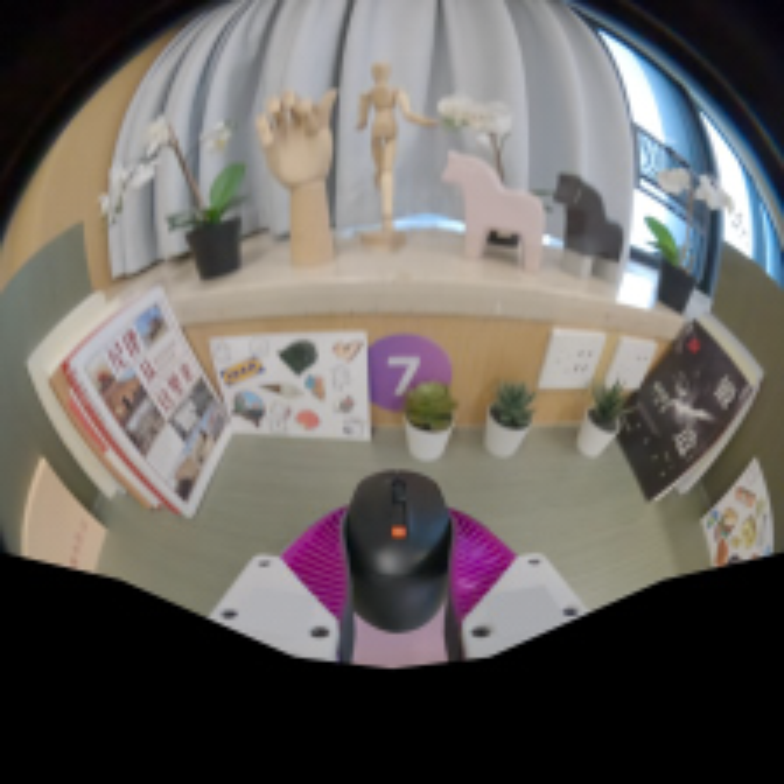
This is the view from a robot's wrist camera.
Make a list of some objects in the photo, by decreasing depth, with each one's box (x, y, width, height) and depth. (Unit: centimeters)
white sticker sheet: [210, 332, 161, 109]; 37.9 cm
purple round sticker: [368, 336, 84, 77]; 37.1 cm
small potted succulent: [578, 382, 48, 76]; 35.9 cm
small potted succulent: [483, 382, 53, 76]; 35.6 cm
small potted succulent: [402, 382, 56, 80]; 35.6 cm
white wall socket: [539, 329, 67, 59]; 34.7 cm
white wall socket: [606, 336, 52, 52]; 34.5 cm
pink horse figurine: [441, 150, 105, 123]; 32.2 cm
black horse figurine: [553, 175, 70, 87]; 31.4 cm
potted white orchid: [98, 116, 147, 164]; 31.3 cm

